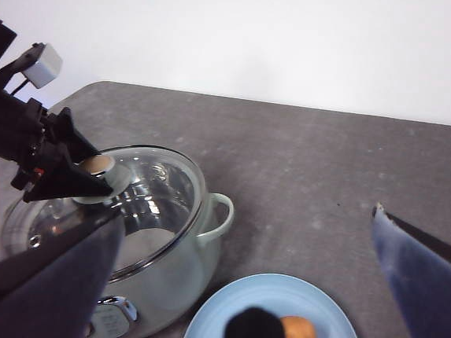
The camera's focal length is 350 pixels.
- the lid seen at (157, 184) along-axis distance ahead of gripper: 35.9 centimeters
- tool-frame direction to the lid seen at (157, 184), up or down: down
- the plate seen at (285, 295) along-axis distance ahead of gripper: 24.4 centimeters
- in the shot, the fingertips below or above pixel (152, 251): above
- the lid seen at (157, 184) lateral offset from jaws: 13.5 centimeters left
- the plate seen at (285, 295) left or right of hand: right
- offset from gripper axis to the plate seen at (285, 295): 4.8 centimeters right, then 27.1 centimeters down
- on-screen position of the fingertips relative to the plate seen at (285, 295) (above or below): above
